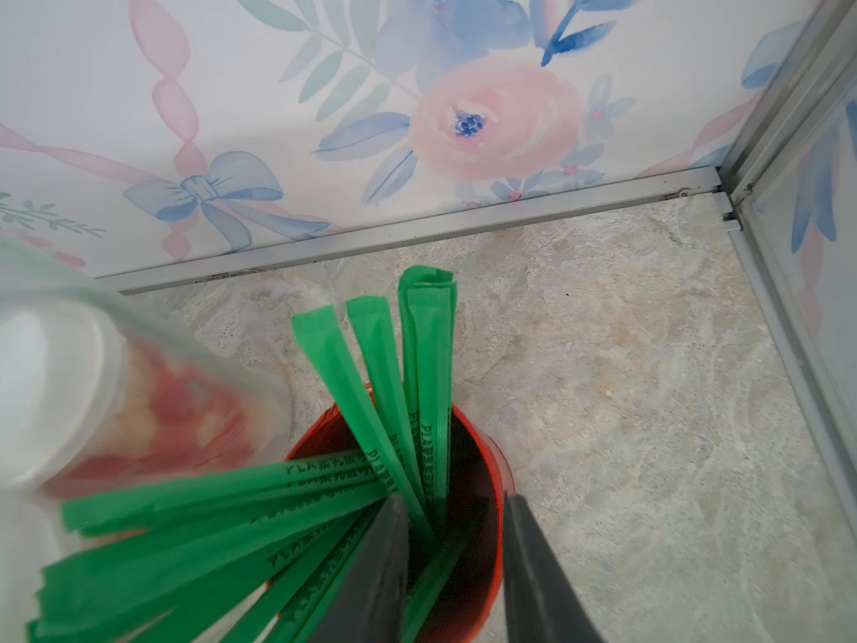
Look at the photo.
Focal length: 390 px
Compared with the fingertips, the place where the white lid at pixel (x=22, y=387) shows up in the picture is higher.
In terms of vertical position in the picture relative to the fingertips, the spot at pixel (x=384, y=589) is further down.
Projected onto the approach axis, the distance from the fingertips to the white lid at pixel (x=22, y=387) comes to 3 inches.
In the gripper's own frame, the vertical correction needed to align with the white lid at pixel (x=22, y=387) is 1 inch down.
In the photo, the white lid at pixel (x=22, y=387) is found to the left of the gripper.
